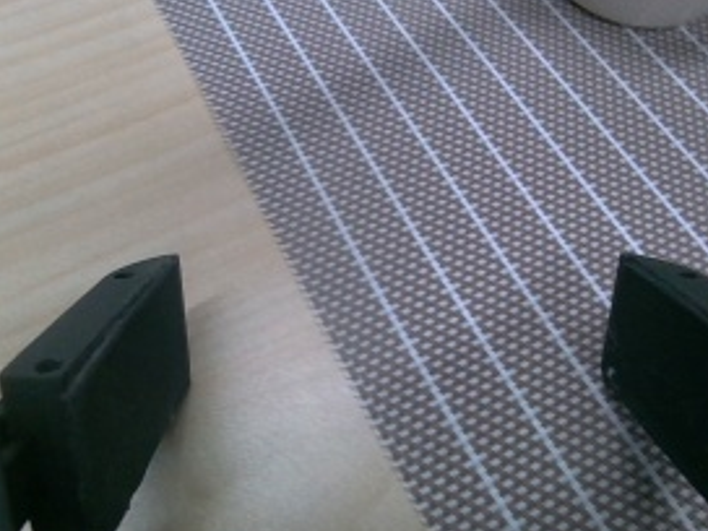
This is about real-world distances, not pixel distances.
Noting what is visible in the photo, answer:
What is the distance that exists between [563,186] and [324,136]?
53mm

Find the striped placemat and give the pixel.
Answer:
[571,201]

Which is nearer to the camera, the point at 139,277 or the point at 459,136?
the point at 139,277

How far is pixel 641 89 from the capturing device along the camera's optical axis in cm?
13.4

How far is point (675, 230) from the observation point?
11.8 centimetres

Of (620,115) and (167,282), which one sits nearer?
(167,282)

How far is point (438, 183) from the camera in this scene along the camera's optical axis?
0.121 metres

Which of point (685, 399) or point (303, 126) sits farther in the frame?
point (303, 126)

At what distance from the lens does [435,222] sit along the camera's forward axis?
0.384 feet

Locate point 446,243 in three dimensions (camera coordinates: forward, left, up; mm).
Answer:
(115, -19, 5)

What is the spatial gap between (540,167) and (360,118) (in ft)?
0.135

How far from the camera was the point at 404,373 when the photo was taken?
104 millimetres

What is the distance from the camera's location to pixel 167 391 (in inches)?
3.32

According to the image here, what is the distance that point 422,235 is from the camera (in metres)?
0.116

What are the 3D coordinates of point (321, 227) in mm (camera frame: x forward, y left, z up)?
(116, 7, 8)

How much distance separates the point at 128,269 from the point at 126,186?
41 millimetres

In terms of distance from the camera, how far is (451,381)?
10.4 centimetres

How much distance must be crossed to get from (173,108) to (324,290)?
0.057 meters
